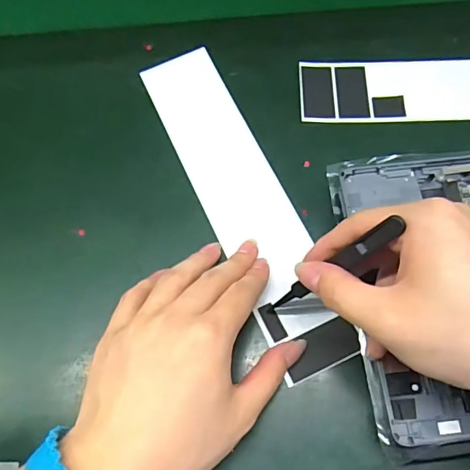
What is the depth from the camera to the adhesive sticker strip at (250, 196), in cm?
33.0
